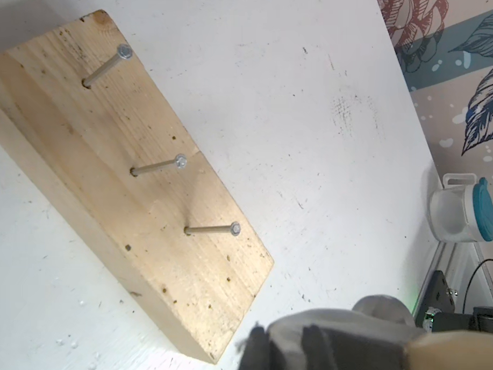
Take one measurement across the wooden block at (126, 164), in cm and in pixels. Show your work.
Physical size: about 19.9 cm
Edge pixels: (23, 43), (248, 308)
Size in pixels = sqrt((248 - 23)^2 + (308 - 43)^2) = 348 px
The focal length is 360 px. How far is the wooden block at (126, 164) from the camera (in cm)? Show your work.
Depth = focal length * physical size / size in pixels = 360 * 19.9 / 348 = 20.6 cm
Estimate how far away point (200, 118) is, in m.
0.30
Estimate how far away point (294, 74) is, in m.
0.42
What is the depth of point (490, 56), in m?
0.62
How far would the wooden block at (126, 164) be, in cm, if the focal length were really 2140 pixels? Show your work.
Depth = focal length * physical size / size in pixels = 2140 * 19.9 / 348 = 122.4 cm
